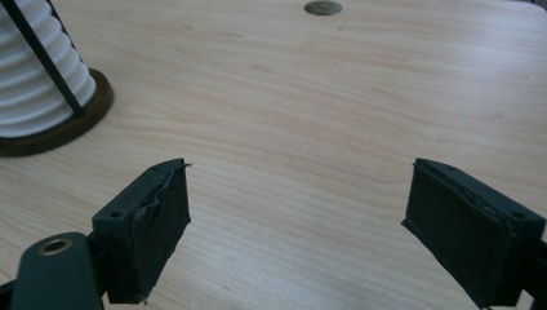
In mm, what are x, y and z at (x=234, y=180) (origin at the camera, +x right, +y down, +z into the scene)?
(-25, 17, 184)

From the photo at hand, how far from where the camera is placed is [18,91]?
186 millimetres

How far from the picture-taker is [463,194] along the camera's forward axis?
70mm

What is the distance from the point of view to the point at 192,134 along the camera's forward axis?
0.215 meters

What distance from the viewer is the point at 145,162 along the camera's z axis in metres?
0.198

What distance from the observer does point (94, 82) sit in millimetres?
242

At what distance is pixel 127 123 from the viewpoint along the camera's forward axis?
0.747 feet

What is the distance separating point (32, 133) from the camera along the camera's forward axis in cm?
20.3

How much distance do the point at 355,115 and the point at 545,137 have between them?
0.129 meters

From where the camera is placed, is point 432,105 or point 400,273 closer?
point 400,273

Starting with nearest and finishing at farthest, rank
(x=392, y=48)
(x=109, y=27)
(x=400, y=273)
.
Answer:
(x=400, y=273) → (x=392, y=48) → (x=109, y=27)

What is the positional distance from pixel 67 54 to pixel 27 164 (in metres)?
0.085

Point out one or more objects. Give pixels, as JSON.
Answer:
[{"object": "small round metal disc", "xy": [324, 7]}]

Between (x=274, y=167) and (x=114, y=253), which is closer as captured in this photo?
(x=114, y=253)

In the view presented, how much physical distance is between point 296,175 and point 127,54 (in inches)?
9.56

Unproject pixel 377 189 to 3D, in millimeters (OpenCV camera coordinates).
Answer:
(65, 21, 173)

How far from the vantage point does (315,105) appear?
0.760ft

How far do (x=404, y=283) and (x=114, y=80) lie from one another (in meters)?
0.289
